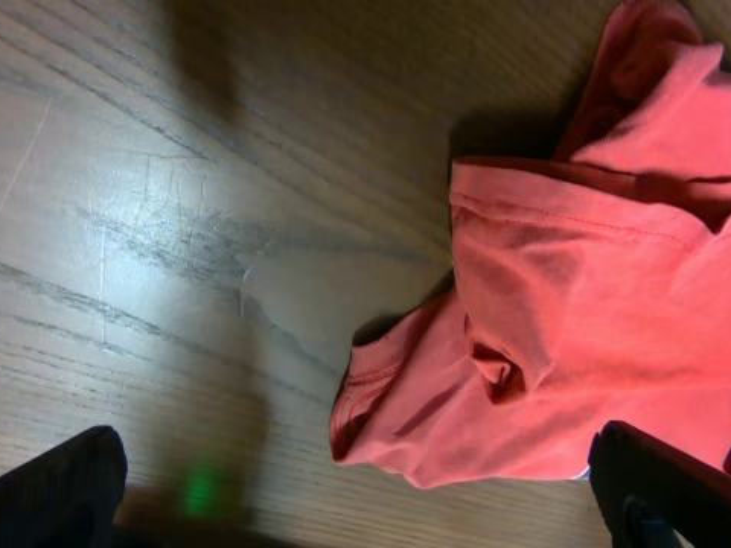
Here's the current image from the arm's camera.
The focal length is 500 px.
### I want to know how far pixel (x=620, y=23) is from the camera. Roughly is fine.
7in

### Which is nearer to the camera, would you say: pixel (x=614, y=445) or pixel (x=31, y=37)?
pixel (x=614, y=445)

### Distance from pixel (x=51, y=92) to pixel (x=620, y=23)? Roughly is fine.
8in

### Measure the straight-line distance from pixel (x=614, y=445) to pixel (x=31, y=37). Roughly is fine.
7in

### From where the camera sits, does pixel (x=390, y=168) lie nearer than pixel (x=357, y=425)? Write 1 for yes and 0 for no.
1

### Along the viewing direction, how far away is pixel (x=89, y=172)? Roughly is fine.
7in

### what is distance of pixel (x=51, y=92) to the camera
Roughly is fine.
6in

